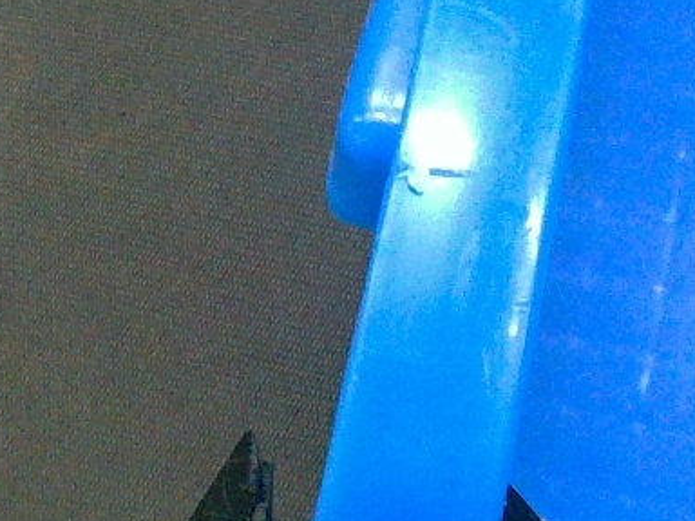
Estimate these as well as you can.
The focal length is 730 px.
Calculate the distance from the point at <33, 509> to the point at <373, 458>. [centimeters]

Best guess: 21.1 centimeters.

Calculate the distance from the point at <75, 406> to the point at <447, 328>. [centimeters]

Best guess: 20.6 centimeters.

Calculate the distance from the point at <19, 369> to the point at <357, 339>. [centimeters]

Best guess: 21.3 centimeters.

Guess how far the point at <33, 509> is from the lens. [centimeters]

Around 23.4 centimeters.

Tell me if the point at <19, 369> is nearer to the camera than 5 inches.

no

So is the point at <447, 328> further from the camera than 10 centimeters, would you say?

no

